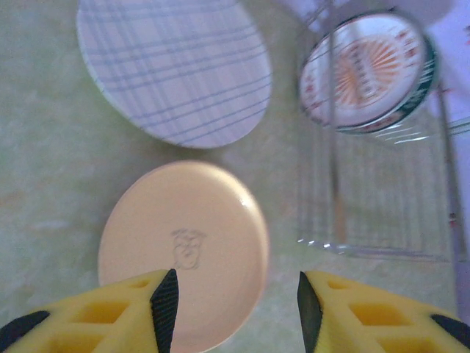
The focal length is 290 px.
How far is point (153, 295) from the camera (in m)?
0.074
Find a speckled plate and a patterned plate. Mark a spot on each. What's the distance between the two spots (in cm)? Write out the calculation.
Speckled plate: pixel (188, 218), depth ≈ 34.6 cm
Patterned plate: pixel (181, 66), depth ≈ 36.2 cm
Offset in the image plane ≈ 18.9 cm
Depth offset = 36.2 - 34.6 = 1.6 cm
Straight-line distance = √(offset in the image plane² + depth offset²) = √(18.9² + 1.6²) = 19.0 cm
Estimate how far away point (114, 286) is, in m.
0.077
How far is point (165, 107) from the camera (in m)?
0.339
